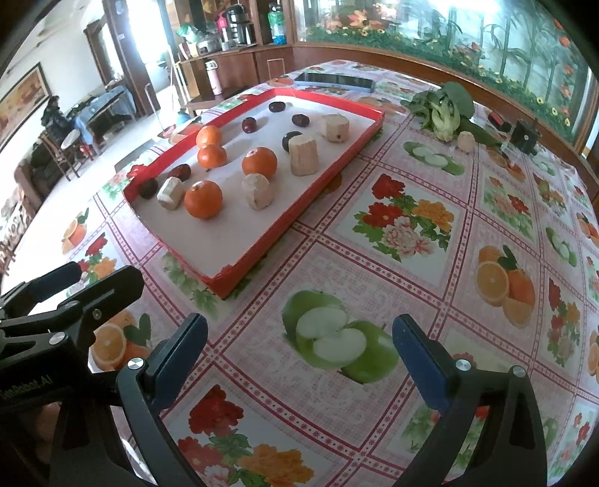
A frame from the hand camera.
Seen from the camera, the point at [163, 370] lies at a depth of 6.4 centimetres.
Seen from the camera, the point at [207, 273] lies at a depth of 17.6 centimetres.
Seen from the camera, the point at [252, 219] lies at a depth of 20.2 centimetres.
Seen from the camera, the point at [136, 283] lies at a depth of 9.6 centimetres.
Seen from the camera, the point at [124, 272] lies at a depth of 8.9 centimetres.
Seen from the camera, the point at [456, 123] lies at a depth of 24.3 centimetres.
